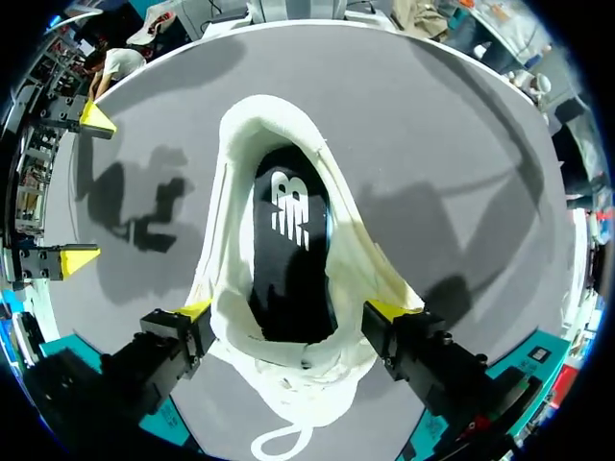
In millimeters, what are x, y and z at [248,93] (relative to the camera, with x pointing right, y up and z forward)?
(-66, 173, 210)

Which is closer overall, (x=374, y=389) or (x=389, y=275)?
(x=389, y=275)

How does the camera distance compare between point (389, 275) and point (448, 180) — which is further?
point (448, 180)

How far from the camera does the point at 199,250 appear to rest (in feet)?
0.657

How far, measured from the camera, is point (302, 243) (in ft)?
0.509

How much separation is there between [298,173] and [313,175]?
1.2cm

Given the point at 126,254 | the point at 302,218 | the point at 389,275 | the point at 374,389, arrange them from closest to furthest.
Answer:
1. the point at 389,275
2. the point at 302,218
3. the point at 374,389
4. the point at 126,254

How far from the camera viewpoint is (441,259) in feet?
0.617

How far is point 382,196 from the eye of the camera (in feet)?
0.641

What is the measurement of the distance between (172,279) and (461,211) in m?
0.356

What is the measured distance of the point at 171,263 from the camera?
20.1cm

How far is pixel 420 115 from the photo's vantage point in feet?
0.652

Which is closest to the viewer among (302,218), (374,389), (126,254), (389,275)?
(389,275)

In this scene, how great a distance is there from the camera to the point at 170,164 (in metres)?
0.209

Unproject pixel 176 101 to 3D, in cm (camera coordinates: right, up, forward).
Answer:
(-18.6, 19.2, 21.6)

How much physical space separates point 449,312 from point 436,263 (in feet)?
0.227

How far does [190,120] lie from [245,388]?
35.0 cm

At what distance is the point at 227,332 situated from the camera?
8.8 cm

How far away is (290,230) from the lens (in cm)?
15.7

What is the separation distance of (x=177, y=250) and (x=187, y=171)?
0.304 feet

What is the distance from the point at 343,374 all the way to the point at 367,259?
0.243 ft

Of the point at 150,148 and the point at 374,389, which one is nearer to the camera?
the point at 374,389

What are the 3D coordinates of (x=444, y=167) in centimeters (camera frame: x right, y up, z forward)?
(17.4, 7.6, 19.4)
